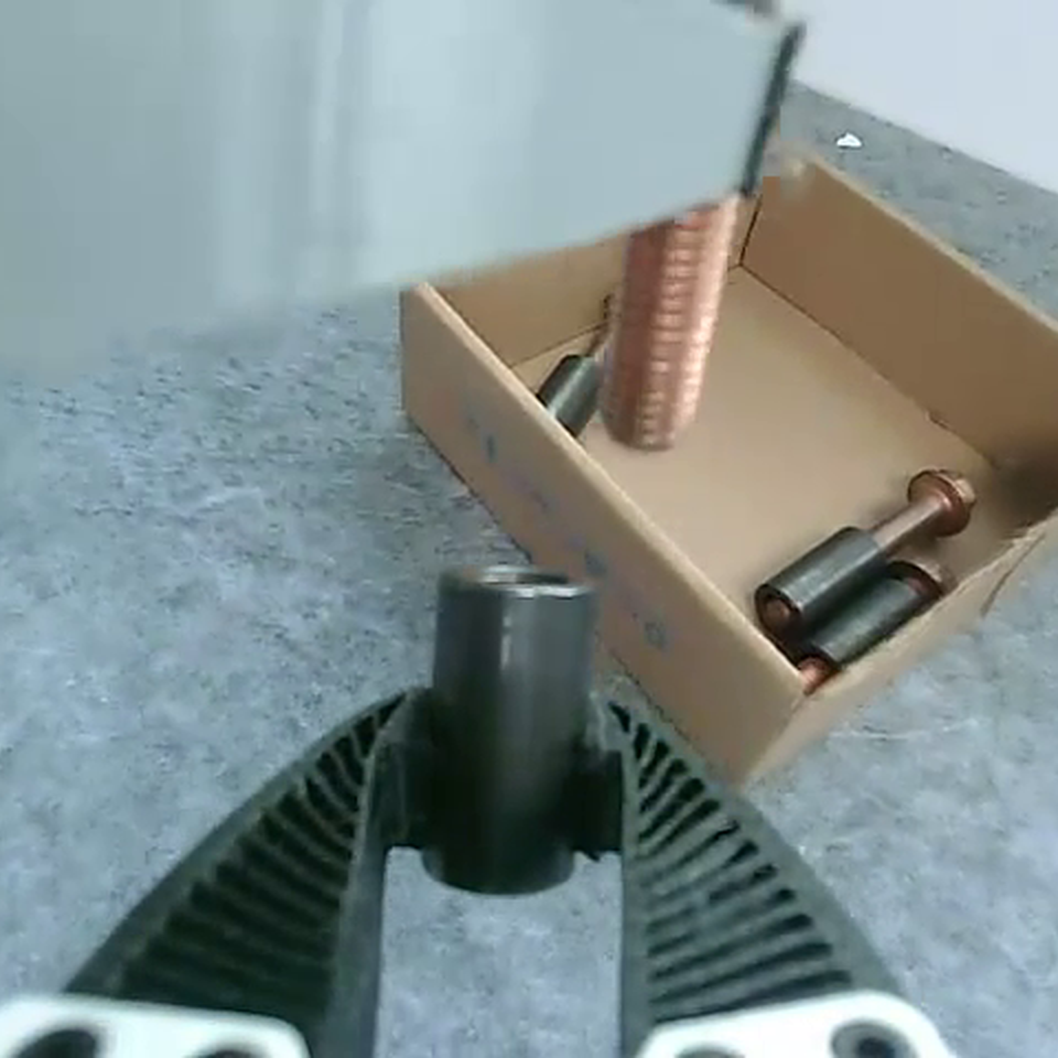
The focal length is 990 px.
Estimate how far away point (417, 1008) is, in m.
0.203
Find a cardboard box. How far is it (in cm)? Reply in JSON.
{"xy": [873, 362], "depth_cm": 33.2}
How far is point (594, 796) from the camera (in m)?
0.115
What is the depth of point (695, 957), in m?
0.083
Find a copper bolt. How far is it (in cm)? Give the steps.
Location: (937, 508)
Edges: (913, 479), (929, 536)
Size in the image = √((929 - 913)² + (536 - 479)²) = 59 px
Real size ≈ 1.8 cm
Depth = focal length · real size / size in the image = 990 · 1.8 / 59 = 30.2 cm
